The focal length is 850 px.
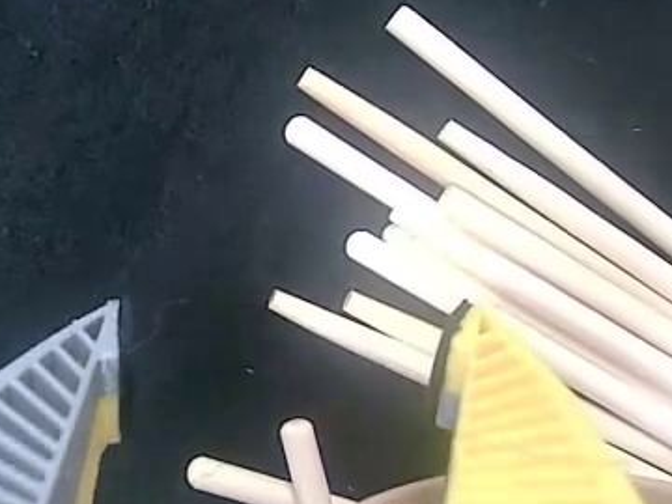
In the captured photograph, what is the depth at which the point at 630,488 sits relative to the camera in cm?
9.6

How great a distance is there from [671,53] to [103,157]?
113 mm

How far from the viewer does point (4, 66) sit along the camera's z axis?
148 millimetres

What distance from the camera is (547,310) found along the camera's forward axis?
161mm

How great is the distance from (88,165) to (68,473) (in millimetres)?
70

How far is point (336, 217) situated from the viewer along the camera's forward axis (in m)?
0.161

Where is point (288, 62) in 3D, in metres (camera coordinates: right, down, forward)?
(-0.009, -0.036, 0.160)

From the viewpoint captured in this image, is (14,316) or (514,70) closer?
(14,316)

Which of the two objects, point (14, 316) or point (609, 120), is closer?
point (14, 316)

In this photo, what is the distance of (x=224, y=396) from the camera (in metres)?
0.155

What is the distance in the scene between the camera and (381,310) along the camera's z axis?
0.161 metres

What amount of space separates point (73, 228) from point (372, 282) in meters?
0.056

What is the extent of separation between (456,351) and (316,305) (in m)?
0.041

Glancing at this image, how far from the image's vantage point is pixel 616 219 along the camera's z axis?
172mm

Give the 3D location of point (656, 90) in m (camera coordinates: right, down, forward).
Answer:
(0.062, -0.032, 0.176)

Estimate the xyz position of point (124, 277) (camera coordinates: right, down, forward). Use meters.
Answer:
(-0.038, 0.005, 0.151)

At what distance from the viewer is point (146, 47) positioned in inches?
6.07

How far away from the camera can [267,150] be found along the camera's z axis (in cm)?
15.9

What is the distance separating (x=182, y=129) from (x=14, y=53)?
1.34 inches
